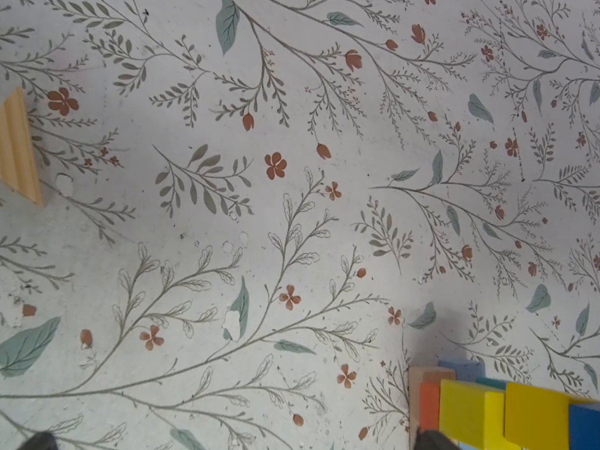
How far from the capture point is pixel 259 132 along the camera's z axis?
24.4 cm

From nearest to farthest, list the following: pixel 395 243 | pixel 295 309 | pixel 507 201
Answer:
pixel 295 309
pixel 395 243
pixel 507 201

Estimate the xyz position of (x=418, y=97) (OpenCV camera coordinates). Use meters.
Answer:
(0.090, -0.094, 0.321)

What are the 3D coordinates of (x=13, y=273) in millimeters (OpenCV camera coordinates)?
(-140, 22, 164)

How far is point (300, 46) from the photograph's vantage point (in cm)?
27.0

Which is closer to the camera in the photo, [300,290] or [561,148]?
[300,290]

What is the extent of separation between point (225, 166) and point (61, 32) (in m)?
0.112

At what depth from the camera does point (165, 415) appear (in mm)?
190

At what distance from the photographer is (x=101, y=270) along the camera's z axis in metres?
0.185

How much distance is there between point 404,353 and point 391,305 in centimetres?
3.2

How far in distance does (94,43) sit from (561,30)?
0.454m

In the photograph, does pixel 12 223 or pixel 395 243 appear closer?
pixel 12 223

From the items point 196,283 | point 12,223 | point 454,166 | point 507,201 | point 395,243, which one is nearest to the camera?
point 12,223

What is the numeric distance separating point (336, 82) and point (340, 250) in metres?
0.114

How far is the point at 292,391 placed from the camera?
0.230 metres

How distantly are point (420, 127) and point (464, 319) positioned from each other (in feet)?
0.471

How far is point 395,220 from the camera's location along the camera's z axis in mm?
290

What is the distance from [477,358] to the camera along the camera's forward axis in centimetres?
31.2

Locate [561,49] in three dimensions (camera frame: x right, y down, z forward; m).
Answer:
(0.257, -0.164, 0.432)

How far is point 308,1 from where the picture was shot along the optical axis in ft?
0.917

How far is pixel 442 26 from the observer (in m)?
0.348

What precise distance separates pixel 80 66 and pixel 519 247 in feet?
1.181

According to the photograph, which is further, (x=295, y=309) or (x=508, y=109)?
(x=508, y=109)
